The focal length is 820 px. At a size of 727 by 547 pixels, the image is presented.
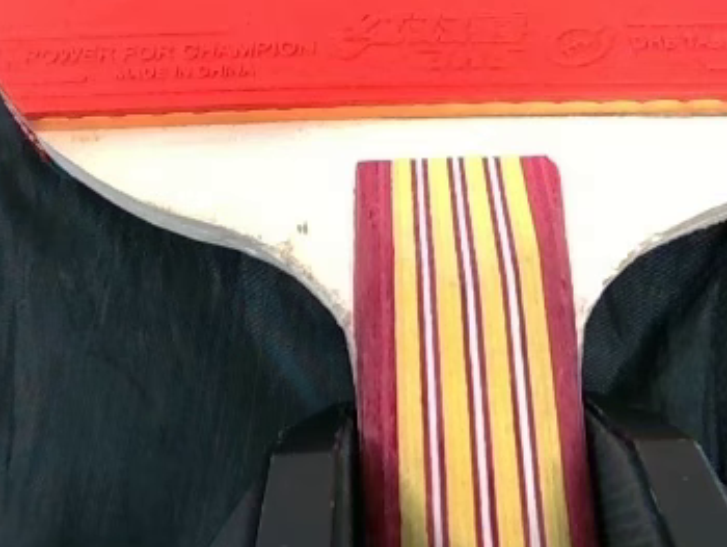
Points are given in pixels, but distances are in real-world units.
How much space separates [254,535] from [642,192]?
0.225 feet

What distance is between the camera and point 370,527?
78 millimetres

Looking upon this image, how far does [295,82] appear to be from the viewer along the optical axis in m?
0.115

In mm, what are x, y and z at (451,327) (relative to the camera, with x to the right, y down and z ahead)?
(10, 6, 89)

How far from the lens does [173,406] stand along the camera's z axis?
0.372 feet

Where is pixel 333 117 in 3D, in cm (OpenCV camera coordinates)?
(-0.4, -2.1, 11.3)

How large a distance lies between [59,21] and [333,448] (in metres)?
0.080

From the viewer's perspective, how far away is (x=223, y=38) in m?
0.119

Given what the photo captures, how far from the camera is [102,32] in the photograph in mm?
120

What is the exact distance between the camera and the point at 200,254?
0.127 metres

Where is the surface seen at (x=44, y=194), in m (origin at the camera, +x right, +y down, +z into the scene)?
(-0.050, -0.012, 0.132)

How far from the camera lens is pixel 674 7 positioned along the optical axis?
0.392 ft

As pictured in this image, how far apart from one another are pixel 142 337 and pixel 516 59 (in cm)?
6.6

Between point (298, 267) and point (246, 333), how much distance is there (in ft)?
0.076

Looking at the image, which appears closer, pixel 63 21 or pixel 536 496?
pixel 536 496

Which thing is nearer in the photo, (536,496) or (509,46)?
(536,496)

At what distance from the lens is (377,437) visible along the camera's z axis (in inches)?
3.24

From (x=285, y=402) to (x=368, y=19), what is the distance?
5.5 cm

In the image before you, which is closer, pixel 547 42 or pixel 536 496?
pixel 536 496

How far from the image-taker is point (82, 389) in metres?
0.114

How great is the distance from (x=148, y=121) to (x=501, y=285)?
5.4cm
